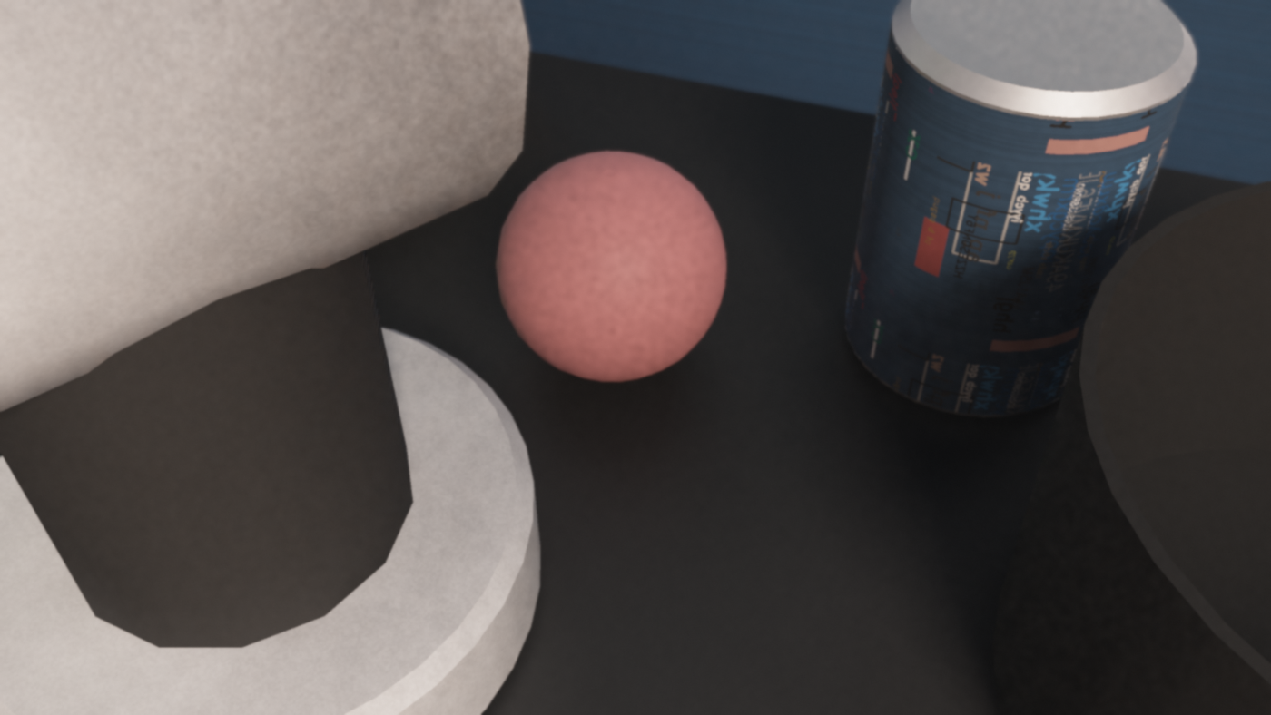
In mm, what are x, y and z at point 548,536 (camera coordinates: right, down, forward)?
(-23, 48, 323)

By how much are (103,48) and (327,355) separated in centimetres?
8.2

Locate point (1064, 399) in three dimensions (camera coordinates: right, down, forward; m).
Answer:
(0.089, 0.009, 0.250)

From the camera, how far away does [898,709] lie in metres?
0.287

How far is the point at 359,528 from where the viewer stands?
0.855 ft

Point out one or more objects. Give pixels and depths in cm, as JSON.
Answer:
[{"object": "ball", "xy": [611, 266], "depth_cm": 31.7}]

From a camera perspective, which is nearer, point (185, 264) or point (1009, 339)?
point (185, 264)

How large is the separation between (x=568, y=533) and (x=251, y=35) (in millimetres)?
186

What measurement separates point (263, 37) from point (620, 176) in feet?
0.544

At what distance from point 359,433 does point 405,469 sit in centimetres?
3.3

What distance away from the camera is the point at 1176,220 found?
0.874ft

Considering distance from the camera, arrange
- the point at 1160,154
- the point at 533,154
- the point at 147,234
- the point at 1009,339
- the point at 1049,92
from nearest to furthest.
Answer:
the point at 147,234 → the point at 1049,92 → the point at 1160,154 → the point at 1009,339 → the point at 533,154

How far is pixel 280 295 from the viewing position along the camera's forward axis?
0.689 ft

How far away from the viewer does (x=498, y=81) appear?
0.195 meters

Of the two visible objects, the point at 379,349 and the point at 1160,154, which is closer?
the point at 379,349

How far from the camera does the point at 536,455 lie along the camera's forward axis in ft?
1.127

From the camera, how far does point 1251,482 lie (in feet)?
1.082

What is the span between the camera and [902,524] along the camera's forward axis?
325 mm
